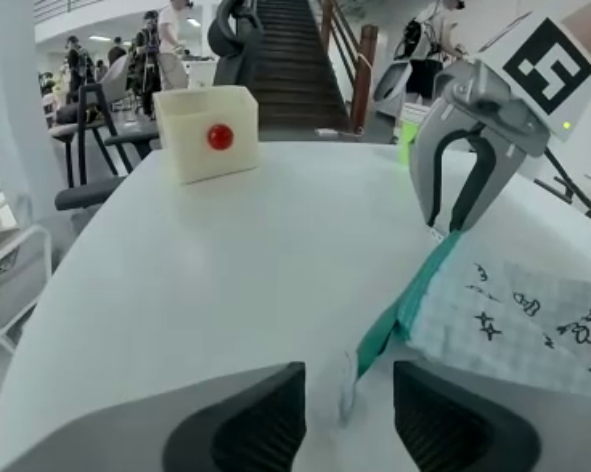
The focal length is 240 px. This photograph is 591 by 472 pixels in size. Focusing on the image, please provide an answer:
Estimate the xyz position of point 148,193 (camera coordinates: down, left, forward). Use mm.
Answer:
(-51, 179, 279)

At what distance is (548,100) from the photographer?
0.326ft

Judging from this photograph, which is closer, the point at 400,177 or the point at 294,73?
the point at 400,177

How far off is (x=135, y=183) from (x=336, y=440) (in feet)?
1.160

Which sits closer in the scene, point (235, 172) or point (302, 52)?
point (235, 172)

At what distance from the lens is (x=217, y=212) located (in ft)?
0.804

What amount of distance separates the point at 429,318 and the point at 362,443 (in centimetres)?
7.7

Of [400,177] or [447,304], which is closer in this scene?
[447,304]

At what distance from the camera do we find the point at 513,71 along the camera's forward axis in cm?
10.5

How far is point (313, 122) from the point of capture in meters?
2.926

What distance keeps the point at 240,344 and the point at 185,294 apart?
0.057 metres

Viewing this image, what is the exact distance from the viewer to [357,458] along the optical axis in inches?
3.13

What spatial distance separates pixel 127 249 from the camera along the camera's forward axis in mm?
198

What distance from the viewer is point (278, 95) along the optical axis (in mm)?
3034

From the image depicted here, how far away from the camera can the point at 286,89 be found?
10.158 feet

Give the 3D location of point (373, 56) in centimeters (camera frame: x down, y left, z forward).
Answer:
(-204.7, -79.9, 228.1)

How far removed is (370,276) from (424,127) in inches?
5.23

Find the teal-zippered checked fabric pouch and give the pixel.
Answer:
[551,315]
